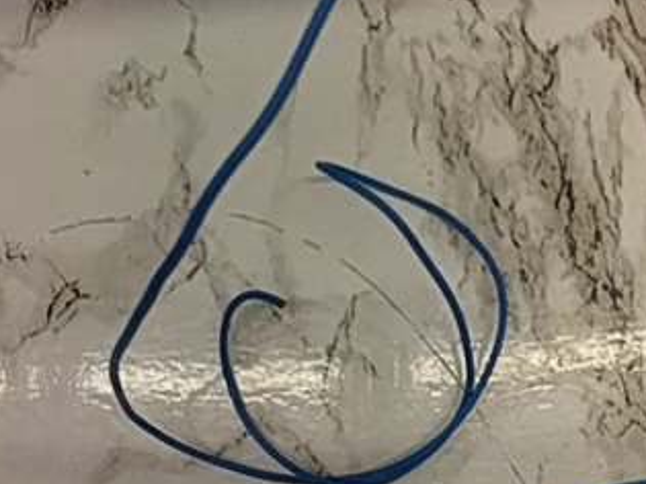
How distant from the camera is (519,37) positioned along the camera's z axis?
0.18 metres

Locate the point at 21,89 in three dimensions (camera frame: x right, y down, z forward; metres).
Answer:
(-0.086, -0.042, 0.185)

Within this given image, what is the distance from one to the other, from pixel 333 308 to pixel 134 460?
0.202 ft

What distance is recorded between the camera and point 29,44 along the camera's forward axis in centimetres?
18.7

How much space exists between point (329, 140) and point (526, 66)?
0.06 metres

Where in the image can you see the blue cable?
[296,72]

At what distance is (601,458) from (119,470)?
11.6cm

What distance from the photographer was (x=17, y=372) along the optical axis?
170 millimetres

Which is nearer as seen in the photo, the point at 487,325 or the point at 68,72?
the point at 487,325

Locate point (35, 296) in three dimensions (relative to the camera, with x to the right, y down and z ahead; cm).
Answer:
(-7.4, 1.5, 17.3)

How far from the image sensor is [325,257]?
0.558ft

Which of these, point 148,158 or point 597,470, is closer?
point 597,470

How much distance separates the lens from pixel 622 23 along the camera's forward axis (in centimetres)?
17.6

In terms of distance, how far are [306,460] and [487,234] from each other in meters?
0.07

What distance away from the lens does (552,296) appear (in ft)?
0.54

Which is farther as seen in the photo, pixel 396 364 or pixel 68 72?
pixel 68 72

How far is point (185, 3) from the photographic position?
186mm

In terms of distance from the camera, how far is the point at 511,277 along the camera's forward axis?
16.6cm
